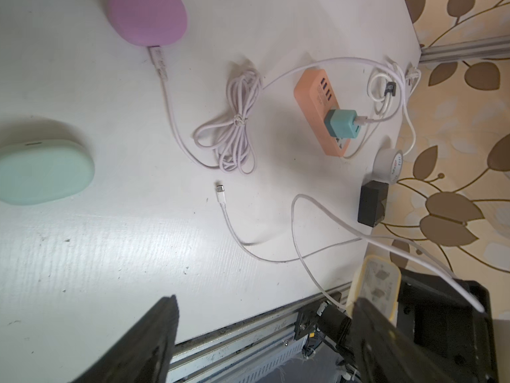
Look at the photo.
the mint-green oval headset case at column 37, row 172 fingertip range: 174 mm.
left-right and up-down from the gripper axis to the orange power strip at column 322, row 112: Right by 92 mm, up by 23 mm.
approach-axis distance from the fingertips to the orange power strip at column 322, row 112: 299 mm.
